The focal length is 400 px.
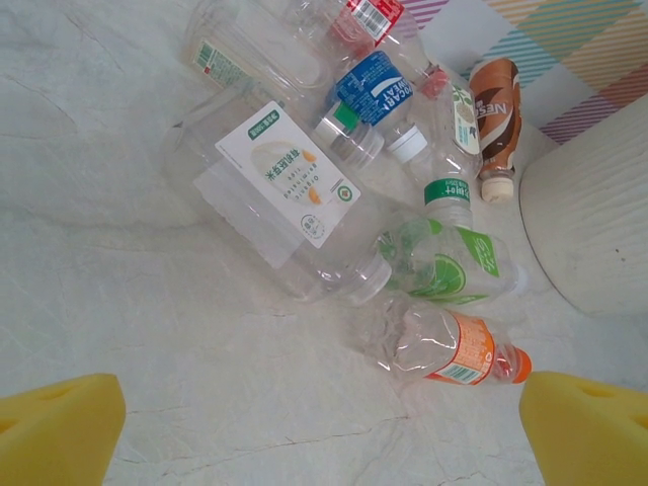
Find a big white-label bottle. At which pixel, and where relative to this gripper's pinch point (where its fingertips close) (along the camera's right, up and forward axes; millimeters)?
(294, 188), offset (-16, 70, 156)

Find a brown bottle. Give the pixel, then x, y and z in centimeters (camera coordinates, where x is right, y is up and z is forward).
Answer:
(496, 96), at (19.8, 16.4, 43.8)

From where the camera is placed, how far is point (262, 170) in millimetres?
240

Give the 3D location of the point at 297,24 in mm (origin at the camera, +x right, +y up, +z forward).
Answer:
(-18, 184, 332)

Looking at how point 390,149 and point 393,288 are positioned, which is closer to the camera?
point 393,288

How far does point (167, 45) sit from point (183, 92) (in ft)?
0.137

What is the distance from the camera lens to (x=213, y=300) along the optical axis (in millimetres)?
250

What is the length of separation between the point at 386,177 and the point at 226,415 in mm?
246

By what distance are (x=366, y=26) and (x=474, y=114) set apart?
0.132m

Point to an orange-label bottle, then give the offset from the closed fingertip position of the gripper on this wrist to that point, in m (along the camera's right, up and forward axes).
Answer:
[455, 349], offset (0.089, -0.034, 0.168)

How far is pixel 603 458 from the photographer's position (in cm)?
6.8

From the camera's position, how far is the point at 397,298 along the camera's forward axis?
28.0 centimetres

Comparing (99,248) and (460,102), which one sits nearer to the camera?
(99,248)

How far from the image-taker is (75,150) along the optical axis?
0.237 metres

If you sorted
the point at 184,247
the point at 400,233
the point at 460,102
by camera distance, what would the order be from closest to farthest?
the point at 184,247, the point at 400,233, the point at 460,102

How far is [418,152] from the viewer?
345 mm

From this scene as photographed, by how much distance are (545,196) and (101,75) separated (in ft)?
1.479

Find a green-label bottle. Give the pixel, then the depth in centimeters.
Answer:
(455, 263), 29.3 centimeters

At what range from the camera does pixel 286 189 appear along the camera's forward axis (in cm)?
24.4

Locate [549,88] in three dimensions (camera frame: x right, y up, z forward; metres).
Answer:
(0.313, 0.211, 0.532)

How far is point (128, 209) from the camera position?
24.1 centimetres
